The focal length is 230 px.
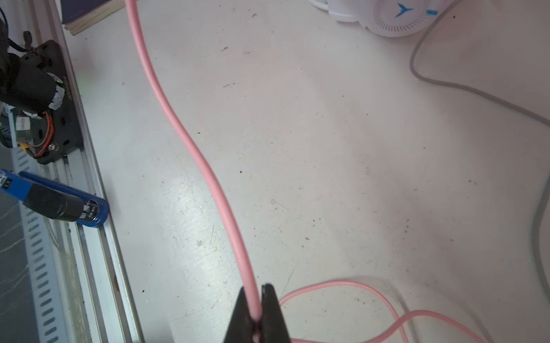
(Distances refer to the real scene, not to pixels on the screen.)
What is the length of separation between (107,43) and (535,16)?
0.58 meters

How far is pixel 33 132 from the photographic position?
0.33 m

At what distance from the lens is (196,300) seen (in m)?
0.27

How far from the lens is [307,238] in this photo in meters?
0.27

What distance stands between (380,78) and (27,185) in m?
0.45

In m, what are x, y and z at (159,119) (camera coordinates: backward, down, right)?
(-0.320, -0.070, -0.166)

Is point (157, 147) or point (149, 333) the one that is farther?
point (157, 147)

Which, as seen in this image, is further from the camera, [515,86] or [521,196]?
[515,86]

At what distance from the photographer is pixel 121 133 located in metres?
0.32

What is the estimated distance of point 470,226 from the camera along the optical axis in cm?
25.9

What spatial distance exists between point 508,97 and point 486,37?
0.247ft

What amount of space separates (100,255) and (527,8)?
0.60m

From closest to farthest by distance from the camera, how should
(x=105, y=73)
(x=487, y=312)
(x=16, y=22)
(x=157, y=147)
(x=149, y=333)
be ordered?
(x=487, y=312), (x=149, y=333), (x=157, y=147), (x=105, y=73), (x=16, y=22)

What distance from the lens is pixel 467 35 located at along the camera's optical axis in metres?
0.30

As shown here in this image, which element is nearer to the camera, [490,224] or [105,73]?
[490,224]

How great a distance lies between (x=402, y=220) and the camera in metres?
0.27

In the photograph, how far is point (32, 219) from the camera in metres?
0.31

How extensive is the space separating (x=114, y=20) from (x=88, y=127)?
0.18 metres

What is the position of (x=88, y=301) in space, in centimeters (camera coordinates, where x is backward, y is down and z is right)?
(-28.1, 15.4, -23.6)

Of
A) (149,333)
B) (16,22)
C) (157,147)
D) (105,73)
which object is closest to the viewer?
(149,333)

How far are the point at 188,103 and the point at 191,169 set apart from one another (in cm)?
9.1

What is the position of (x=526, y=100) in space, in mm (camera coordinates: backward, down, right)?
(-278, -74, 276)

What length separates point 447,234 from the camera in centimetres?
26.0
